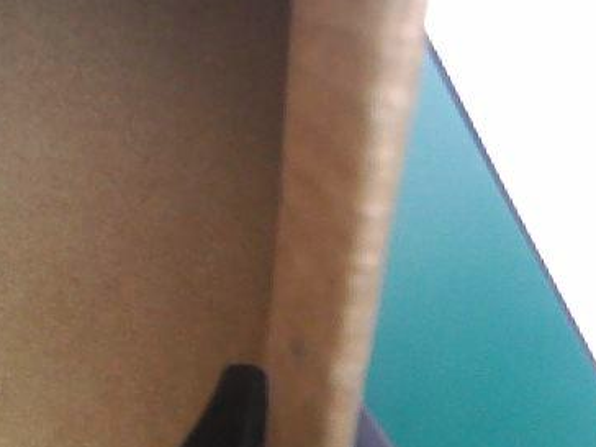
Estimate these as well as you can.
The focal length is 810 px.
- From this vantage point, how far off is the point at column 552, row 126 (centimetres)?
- 27.5 cm
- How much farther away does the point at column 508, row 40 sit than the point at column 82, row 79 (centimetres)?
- 11.0 cm
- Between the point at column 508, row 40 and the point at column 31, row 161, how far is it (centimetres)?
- 16.9 cm
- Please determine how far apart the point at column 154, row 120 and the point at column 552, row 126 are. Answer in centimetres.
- 16.3 cm
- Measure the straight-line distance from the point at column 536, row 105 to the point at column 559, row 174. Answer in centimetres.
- 2.5 cm
